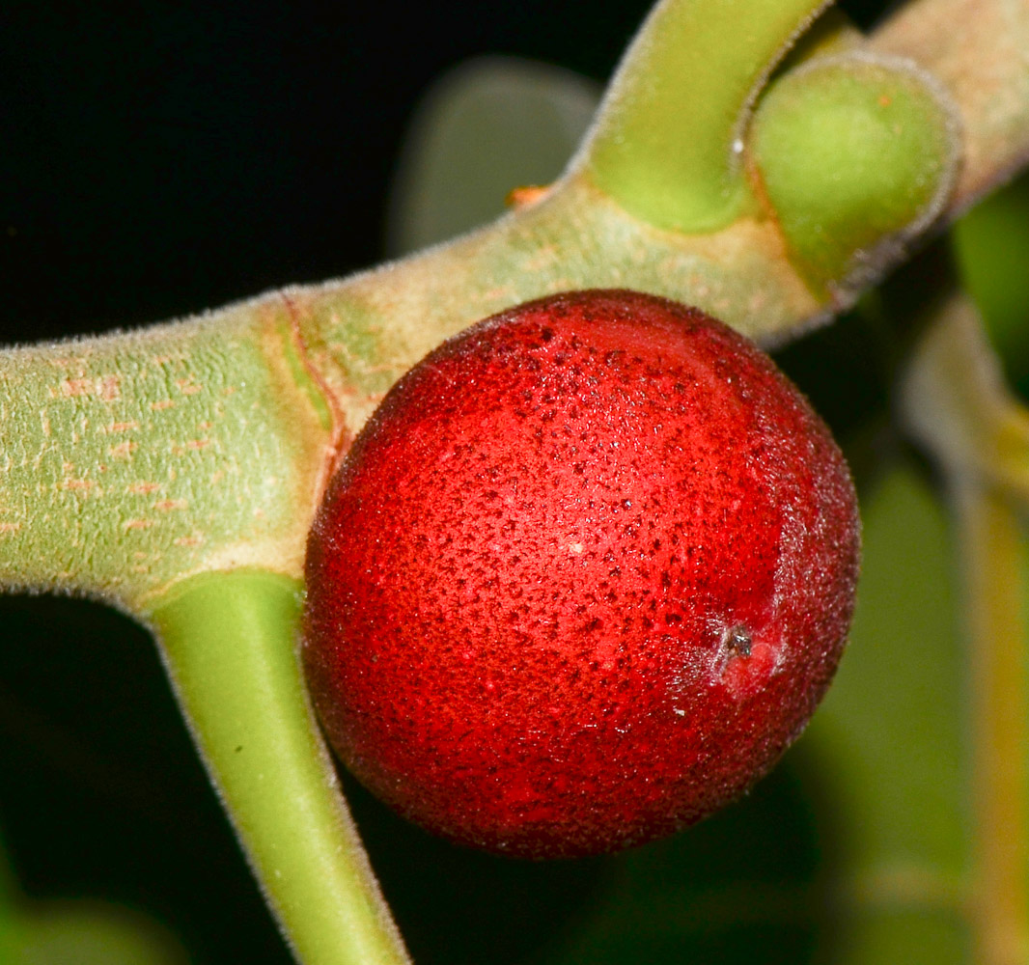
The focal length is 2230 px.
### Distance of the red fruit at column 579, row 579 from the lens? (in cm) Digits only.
5.3

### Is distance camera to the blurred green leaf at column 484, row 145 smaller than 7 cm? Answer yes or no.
No.

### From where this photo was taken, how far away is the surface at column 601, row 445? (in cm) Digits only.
5.4

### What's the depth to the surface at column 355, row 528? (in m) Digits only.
0.055

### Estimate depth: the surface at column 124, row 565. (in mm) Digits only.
56

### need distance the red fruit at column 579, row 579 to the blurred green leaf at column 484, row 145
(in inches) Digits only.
1.9

